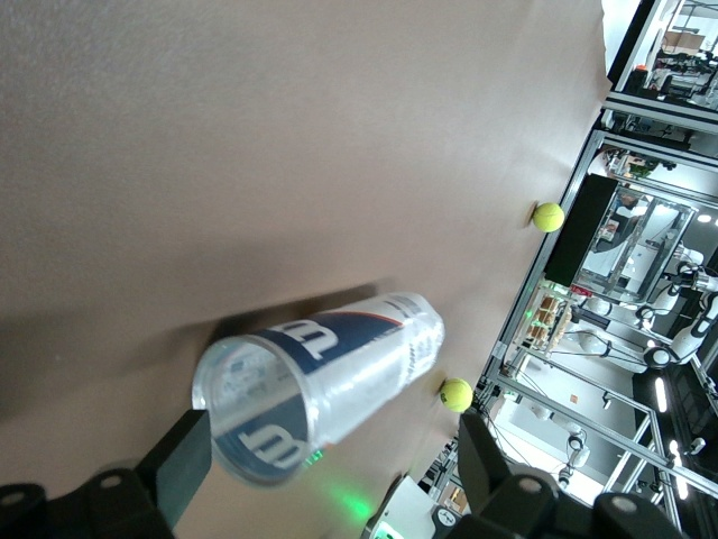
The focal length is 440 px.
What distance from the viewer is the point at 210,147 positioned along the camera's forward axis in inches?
7.01

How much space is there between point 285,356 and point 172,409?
69mm

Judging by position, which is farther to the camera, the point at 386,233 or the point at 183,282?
the point at 386,233

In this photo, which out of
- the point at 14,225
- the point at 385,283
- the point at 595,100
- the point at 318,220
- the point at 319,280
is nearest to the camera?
the point at 14,225

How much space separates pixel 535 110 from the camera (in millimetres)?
625

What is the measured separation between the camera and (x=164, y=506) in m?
0.117

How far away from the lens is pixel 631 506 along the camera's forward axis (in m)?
0.097

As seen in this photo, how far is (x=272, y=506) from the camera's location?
1.292 ft

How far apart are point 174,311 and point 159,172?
0.066m

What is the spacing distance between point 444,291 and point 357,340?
36.6 cm

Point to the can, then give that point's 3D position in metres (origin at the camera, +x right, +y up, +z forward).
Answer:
(327, 377), at (-0.018, -0.053, 0.221)

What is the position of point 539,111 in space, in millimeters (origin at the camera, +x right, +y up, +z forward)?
(265, 244, 649)

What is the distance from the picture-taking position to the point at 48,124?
0.127 metres

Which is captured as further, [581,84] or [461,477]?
[581,84]

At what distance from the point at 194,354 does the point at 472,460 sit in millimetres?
151

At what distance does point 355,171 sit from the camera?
0.922 ft

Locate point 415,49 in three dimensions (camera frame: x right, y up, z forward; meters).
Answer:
(0.035, 0.146, 0.282)

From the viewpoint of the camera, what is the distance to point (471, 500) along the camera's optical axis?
0.129 m
